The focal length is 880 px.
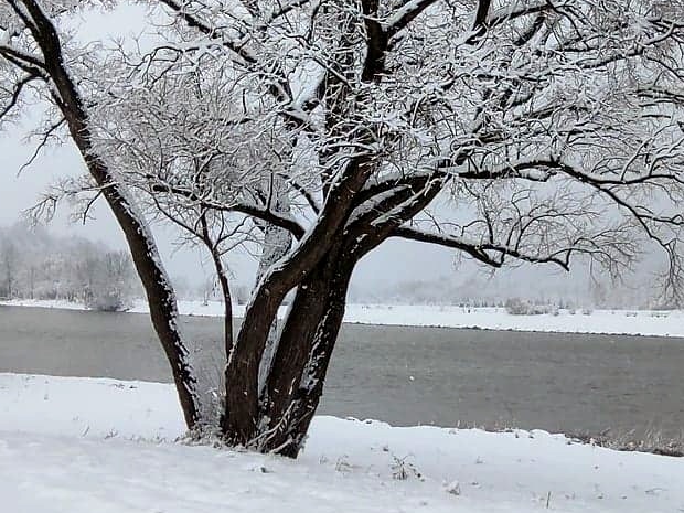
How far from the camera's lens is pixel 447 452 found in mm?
12630

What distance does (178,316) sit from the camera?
36.7ft

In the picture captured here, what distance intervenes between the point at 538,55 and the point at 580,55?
50 centimetres

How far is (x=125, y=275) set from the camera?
7726 cm

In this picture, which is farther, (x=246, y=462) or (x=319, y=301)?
(x=319, y=301)

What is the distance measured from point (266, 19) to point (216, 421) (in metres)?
4.89

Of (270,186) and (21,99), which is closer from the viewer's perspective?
(270,186)

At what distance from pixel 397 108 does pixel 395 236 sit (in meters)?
3.42

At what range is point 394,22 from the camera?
27.4 feet

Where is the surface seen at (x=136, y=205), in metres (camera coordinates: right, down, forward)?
(-2.14, -0.59, 9.97)

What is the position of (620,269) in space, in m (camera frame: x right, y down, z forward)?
(3.15, 0.16, 9.68)

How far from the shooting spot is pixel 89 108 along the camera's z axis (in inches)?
388

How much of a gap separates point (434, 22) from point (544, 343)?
41.8 m

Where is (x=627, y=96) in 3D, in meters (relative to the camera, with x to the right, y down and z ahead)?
(2.74, -1.51, 8.04)

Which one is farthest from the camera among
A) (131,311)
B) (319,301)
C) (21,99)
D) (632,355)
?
(131,311)

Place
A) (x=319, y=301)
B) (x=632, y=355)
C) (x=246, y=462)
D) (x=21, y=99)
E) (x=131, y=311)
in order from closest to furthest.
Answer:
(x=246, y=462), (x=319, y=301), (x=21, y=99), (x=632, y=355), (x=131, y=311)

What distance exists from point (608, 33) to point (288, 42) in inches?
127

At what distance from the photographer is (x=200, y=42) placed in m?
8.31

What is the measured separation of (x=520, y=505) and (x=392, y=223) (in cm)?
361

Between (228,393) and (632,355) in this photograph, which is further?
(632,355)

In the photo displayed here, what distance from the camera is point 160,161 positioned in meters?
8.99

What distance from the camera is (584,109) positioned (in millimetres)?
7744

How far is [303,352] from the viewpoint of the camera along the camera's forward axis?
10332 millimetres
